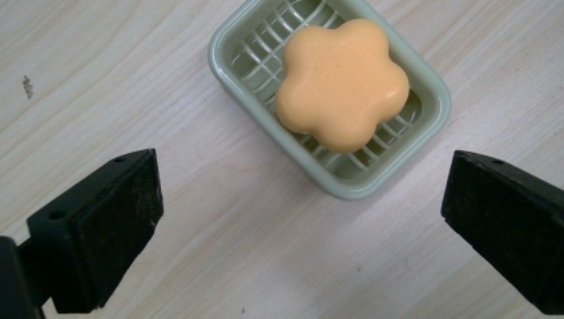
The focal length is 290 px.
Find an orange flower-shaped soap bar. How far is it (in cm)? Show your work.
Position in the image: (342, 83)
Endpoints: (331, 149), (357, 19)
Apparent size = sqrt((357 - 331)^2 + (149 - 19)^2) = 133 px
Real size ≈ 6.4 cm
Depth = focal length * real size / apparent size = 290 * 6.4 / 133 = 14.0 cm
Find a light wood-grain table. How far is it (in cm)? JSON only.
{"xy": [201, 254], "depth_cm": 18.7}
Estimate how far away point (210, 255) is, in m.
0.19
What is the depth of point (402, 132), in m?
0.16
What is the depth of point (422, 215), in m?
0.18
